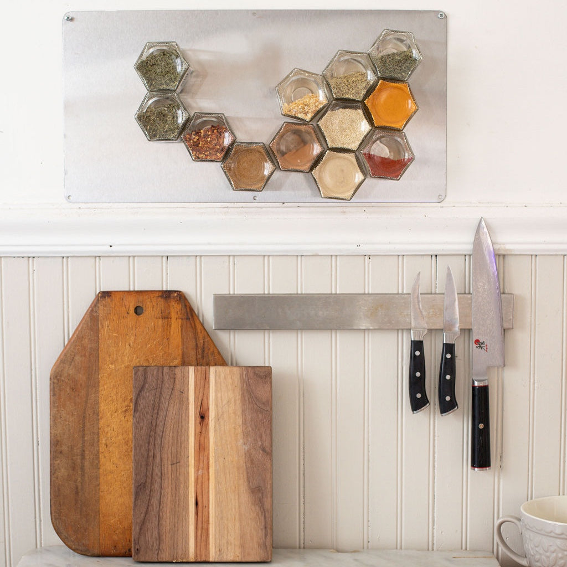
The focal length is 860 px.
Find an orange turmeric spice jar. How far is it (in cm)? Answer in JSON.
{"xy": [391, 104], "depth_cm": 110.7}
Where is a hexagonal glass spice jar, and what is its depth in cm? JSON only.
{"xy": [162, 66], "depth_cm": 110.4}
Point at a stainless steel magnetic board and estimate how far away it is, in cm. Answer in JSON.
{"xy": [233, 92], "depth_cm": 111.8}
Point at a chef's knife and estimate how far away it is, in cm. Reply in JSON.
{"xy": [484, 343], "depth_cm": 111.7}
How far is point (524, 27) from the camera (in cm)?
112.6
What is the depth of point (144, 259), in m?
1.14
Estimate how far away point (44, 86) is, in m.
1.13
